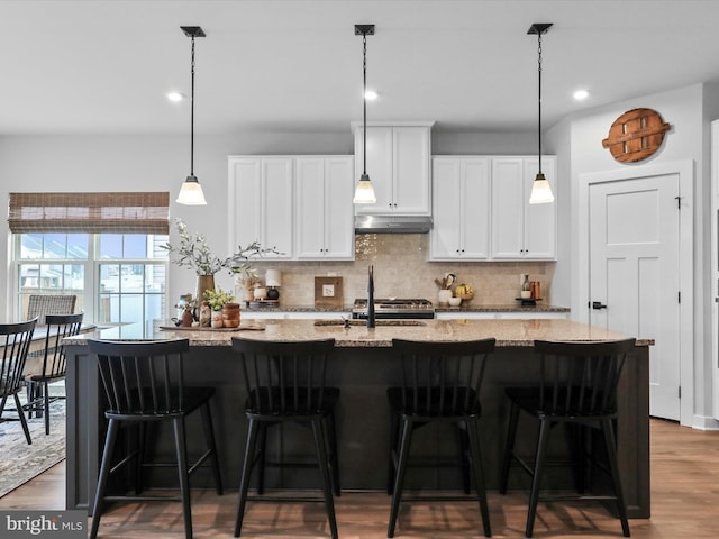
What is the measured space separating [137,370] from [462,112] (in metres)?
3.59

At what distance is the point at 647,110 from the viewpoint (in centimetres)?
411

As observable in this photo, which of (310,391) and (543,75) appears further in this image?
(543,75)

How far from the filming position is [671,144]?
4004 mm

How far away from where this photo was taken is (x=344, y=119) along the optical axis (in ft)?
15.6

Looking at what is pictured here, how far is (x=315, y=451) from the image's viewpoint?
273cm

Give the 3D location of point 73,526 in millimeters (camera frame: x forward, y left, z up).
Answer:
(2377, 1341, -1204)

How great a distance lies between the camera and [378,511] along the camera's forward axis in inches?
99.2

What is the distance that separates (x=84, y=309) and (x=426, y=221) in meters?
3.69

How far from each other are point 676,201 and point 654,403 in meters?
1.63

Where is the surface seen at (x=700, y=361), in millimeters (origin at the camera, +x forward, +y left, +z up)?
(3859, -2596, -697)

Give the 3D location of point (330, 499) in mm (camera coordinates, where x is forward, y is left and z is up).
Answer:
(2225, 126, -1008)

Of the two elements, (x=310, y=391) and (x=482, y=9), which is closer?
(x=310, y=391)

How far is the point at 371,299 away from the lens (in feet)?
9.53

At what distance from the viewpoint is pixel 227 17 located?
2879 millimetres

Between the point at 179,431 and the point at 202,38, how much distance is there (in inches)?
91.7

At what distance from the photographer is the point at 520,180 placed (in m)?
4.91

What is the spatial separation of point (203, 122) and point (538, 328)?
12.0 feet

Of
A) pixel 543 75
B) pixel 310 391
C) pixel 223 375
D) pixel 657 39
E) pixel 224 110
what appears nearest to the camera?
pixel 310 391

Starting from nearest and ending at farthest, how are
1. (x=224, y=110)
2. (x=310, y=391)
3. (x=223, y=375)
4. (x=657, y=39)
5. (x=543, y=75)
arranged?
(x=310, y=391), (x=223, y=375), (x=657, y=39), (x=543, y=75), (x=224, y=110)

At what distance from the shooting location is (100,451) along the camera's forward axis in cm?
246

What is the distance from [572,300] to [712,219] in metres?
1.24

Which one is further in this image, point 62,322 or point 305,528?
point 62,322
